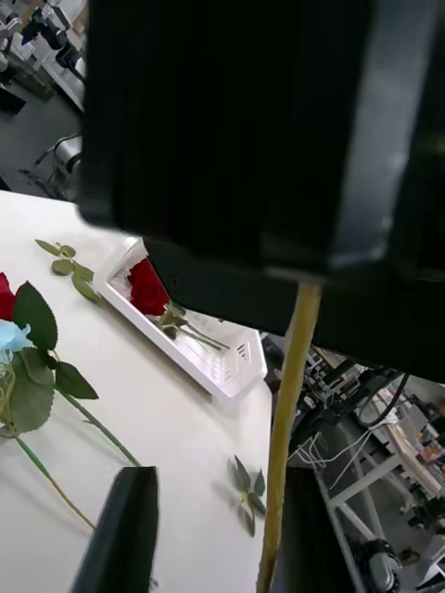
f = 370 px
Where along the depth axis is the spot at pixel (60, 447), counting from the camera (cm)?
37.7
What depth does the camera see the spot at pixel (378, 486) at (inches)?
159.5
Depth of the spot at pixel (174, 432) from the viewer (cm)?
55.2
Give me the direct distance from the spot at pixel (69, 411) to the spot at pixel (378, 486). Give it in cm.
458.9
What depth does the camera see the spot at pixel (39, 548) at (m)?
0.293
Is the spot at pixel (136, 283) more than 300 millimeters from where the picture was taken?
Yes
